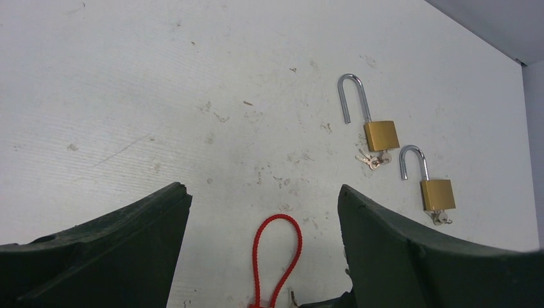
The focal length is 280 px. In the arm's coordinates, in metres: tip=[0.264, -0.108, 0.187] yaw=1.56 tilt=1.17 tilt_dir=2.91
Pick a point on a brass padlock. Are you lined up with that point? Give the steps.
Brass padlock: pixel (437, 190)
Where the gripper would land if lowered straight down: (194, 205)
Gap right in the picture ≈ 0.395 m
Gap up in the picture ≈ 0.034 m
Picture right, in the arm's axes = (cos(yaw), sin(yaw)) = (cos(1.56), sin(1.56)) = (0.011, 1.000)
Picture up, in the arm's axes = (-sin(yaw), cos(yaw)) = (-1.000, 0.011)
Move = gap right × picture right + gap up × picture up = 0.395 × (0.011, 1.000) + 0.034 × (-1.000, 0.011) = (-0.030, 0.395) m
New position = tip + move = (0.264, -0.108) + (-0.030, 0.395) = (0.234, 0.287) m
Distance to move = √((-0.030)² + 0.395²) = 0.396 m
Lined up (within 0.02 m)? 0.396 ≥ 0.02, so no
